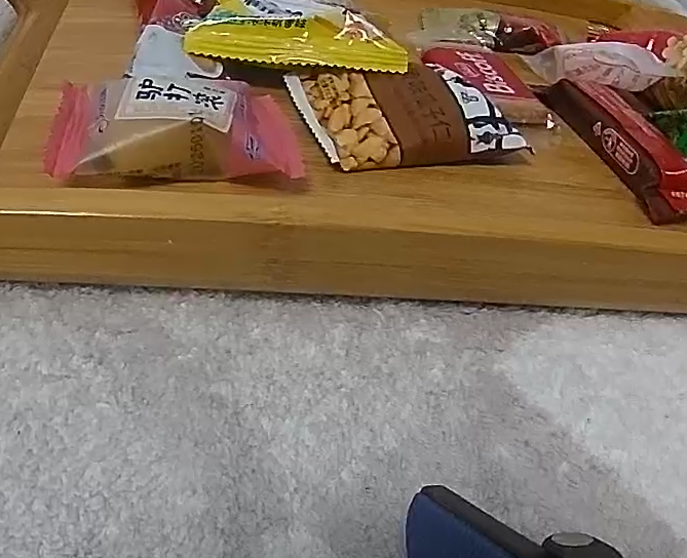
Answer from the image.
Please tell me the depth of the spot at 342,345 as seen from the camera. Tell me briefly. It's roughly 19.0 centimeters from the lens.
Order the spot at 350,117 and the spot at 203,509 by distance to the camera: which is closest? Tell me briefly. The spot at 203,509 is closer.
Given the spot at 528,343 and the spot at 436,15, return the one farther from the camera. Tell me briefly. I think the spot at 436,15.
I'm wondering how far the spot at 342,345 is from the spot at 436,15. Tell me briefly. Roughly 22.4 centimeters in a straight line.
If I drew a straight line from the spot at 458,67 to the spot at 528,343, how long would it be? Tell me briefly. About 13.5 centimeters apart.
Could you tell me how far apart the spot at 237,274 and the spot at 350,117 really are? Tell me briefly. Roughly 8.2 centimeters in a straight line.
